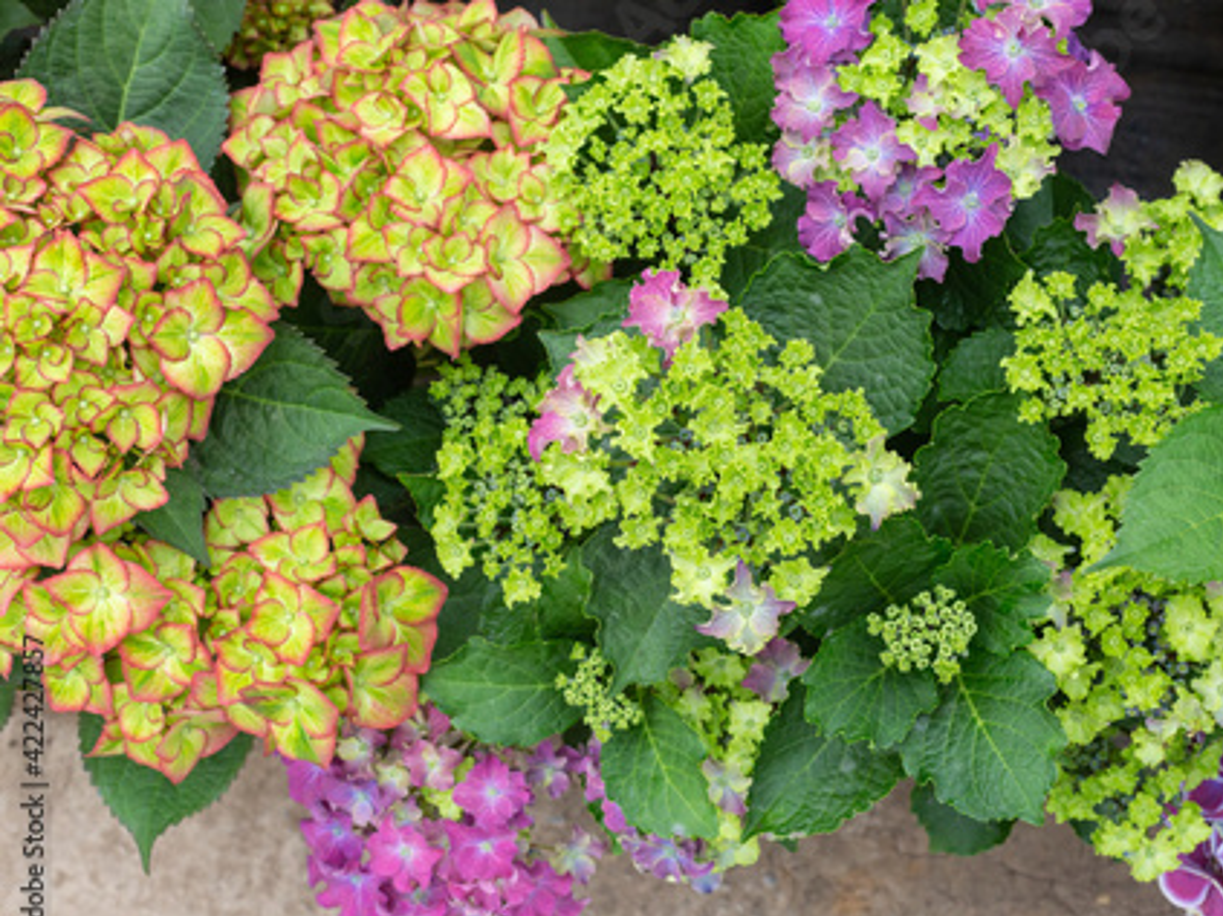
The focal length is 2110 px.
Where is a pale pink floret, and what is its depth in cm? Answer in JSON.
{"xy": [669, 310], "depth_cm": 80.2}
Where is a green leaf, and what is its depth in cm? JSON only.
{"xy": [1221, 507], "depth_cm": 83.0}
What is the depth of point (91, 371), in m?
0.82
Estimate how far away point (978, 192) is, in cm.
84.7
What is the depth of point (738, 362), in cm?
79.3
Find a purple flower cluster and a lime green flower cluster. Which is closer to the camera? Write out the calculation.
Purple flower cluster: at (440, 839), depth ≈ 95.2 cm
Lime green flower cluster: at (1143, 686), depth ≈ 86.1 cm
Compare the depths: 86.1 < 95.2
Closer: lime green flower cluster
